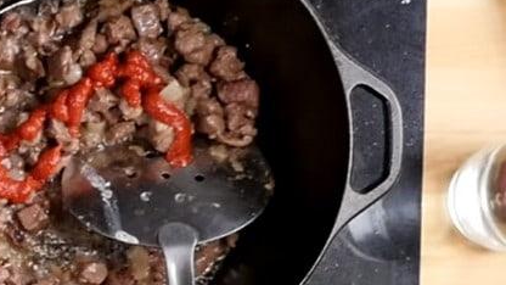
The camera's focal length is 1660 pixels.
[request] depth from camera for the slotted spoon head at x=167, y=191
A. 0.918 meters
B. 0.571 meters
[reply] A.
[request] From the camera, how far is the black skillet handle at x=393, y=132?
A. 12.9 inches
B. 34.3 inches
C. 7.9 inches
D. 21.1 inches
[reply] B.
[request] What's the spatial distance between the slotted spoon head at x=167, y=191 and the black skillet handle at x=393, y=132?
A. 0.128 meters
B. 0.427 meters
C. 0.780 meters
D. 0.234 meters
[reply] A.
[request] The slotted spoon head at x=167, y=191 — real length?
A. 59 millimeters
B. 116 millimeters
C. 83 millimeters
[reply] B.
